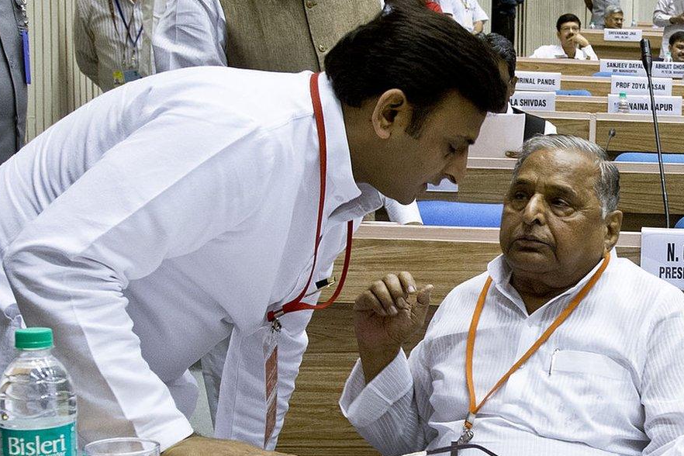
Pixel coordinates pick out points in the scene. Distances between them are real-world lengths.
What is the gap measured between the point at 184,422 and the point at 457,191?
2.56 meters

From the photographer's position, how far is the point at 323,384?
2394mm

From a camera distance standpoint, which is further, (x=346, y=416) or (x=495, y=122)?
(x=495, y=122)

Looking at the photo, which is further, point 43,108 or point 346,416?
point 43,108

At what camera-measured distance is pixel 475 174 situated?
364 centimetres

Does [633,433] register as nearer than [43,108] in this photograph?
Yes

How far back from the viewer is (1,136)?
2695 millimetres

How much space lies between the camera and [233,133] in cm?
121

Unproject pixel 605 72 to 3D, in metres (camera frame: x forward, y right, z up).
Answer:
(9.00, 2.59, 1.53)

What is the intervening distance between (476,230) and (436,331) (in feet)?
1.48

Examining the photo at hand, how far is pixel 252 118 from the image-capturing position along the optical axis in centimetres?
125

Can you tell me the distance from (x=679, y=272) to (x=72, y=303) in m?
1.57

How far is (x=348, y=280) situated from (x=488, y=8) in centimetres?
1135

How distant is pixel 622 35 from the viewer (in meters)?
11.5

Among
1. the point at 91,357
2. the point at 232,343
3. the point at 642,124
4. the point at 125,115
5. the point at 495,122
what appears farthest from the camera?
the point at 642,124

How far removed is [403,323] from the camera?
1.76 m

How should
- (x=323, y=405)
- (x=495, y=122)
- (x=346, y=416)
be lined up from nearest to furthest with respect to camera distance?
(x=346, y=416) → (x=323, y=405) → (x=495, y=122)

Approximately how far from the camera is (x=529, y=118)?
4.08 metres

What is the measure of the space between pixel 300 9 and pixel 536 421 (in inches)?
49.4

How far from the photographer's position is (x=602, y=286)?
195cm

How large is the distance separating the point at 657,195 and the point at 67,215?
2.85 metres

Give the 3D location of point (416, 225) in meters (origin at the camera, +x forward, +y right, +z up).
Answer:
(2.41, 0.19, 0.01)

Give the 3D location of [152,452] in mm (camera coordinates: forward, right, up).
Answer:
(1048, -217, -257)
